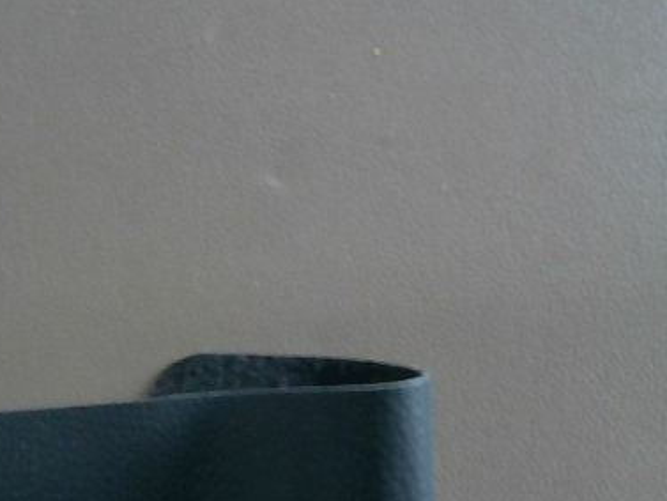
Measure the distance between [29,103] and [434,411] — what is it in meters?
0.097

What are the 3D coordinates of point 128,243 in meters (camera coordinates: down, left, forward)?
(-0.001, 0.039, 0.156)

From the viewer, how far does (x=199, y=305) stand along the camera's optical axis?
0.155 metres

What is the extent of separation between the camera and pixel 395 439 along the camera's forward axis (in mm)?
148

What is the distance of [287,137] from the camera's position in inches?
6.11

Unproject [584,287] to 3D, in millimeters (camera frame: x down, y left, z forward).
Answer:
(7, -46, 152)

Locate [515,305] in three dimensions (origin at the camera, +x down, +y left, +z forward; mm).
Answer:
(10, -33, 152)

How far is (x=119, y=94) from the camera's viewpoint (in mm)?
157

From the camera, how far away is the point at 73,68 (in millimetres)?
157

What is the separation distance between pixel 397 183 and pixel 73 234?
0.206 ft

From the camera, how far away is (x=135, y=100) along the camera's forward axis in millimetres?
157

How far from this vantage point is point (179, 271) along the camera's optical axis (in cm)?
15.5

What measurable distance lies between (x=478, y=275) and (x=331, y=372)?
3.3cm

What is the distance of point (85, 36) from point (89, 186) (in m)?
0.029

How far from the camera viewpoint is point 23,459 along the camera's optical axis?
15.4 centimetres

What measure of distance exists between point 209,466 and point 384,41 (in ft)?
0.281

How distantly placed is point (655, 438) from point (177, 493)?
89mm

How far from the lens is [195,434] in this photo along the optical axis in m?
0.151
